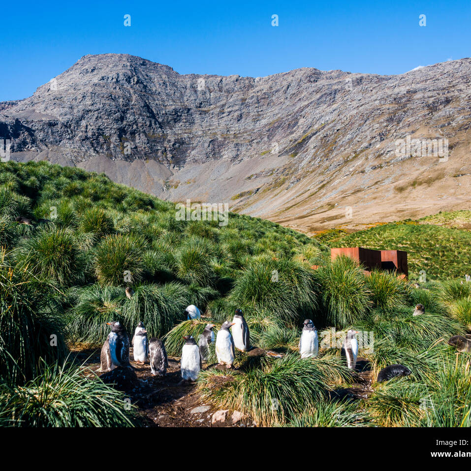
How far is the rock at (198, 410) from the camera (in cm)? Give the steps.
Edge pixels: (189, 411), (210, 407)
Real size ≈ 28.9 cm
Size in the image = √((210 - 189)² + (411 - 407)²) = 21 px
Focal length ≈ 320 px
Distance from the camera = focal length × real size / size in the image = 320 × 28.9 / 21 = 440.4 cm
